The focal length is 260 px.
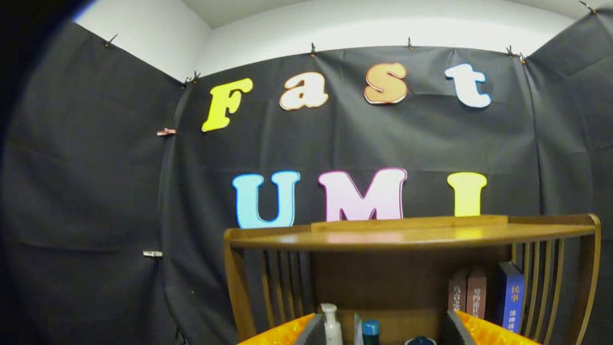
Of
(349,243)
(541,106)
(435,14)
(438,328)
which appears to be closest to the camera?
(349,243)

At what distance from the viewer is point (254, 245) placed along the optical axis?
1.166 ft

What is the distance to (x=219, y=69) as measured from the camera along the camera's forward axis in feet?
4.818

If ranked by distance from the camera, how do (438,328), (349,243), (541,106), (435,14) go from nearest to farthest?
1. (349,243)
2. (438,328)
3. (541,106)
4. (435,14)

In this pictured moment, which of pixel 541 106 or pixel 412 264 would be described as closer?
pixel 412 264

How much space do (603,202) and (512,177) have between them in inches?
15.50

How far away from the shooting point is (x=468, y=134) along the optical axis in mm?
890

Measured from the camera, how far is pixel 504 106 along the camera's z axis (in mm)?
876

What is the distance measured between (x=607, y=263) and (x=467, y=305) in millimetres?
643

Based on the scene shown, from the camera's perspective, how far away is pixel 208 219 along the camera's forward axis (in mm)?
1117

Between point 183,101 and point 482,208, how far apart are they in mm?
1659

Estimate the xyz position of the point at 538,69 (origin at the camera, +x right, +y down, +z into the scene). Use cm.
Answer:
(103.2, -65.3, 81.4)

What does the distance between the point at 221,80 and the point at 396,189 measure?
1171 mm

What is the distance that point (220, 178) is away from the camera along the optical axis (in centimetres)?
115.9

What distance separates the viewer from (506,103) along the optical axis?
0.877 meters

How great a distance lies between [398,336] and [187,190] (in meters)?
1.120

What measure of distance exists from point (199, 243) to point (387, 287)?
89.3cm

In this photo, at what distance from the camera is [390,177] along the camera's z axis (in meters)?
0.928

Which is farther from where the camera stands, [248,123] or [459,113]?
[248,123]

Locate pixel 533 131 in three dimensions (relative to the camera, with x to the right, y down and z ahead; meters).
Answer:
(0.921, -0.248, 0.797)

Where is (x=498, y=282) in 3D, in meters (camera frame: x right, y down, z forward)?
(0.382, 0.257, 0.388)

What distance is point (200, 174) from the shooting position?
1199 mm

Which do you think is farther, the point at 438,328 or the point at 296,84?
the point at 296,84
